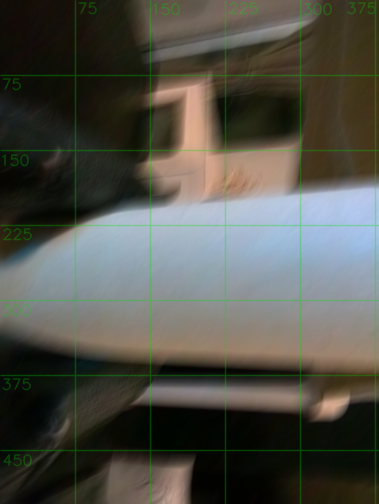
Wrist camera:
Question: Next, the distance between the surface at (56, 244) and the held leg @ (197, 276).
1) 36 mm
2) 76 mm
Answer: 1)

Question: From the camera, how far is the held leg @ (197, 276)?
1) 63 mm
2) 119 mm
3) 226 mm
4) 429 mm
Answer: 1)

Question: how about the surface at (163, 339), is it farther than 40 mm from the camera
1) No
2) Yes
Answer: 2)

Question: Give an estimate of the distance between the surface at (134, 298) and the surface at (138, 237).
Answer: 13 mm

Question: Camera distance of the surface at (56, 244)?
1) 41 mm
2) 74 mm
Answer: 2)

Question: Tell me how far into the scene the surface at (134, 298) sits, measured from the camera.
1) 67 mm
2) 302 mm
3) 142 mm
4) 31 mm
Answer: 1)

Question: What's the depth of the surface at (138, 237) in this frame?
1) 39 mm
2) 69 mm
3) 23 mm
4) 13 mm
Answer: 2)

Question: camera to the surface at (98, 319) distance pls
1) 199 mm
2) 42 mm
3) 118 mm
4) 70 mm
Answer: 4)

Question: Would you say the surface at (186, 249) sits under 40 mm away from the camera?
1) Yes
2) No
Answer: 2)

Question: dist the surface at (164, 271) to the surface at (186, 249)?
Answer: 6 mm

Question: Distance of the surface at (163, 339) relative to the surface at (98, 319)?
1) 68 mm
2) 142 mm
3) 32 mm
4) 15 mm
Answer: 4)

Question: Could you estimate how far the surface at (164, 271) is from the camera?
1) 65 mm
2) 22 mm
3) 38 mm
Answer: 1)

